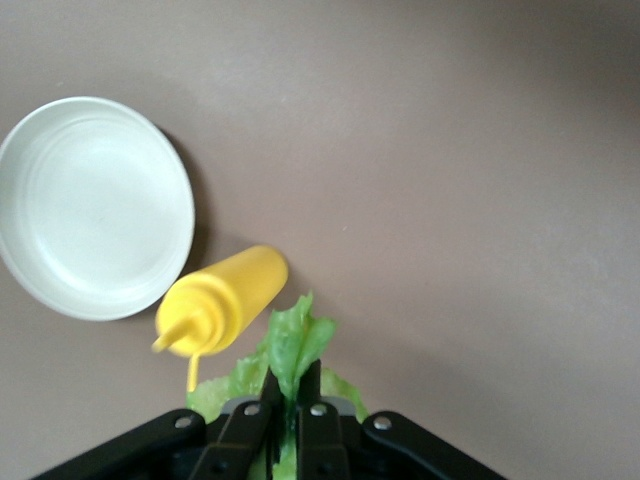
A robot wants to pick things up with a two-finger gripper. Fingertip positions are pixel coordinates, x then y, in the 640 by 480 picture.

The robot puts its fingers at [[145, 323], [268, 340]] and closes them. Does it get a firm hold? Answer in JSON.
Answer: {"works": true}

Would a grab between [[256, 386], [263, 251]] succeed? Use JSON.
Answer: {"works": false, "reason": "misses"}

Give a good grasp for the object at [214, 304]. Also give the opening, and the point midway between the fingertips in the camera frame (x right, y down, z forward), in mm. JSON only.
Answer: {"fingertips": [[143, 309], [270, 318]], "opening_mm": 77, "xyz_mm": [-67, 42, 222]}

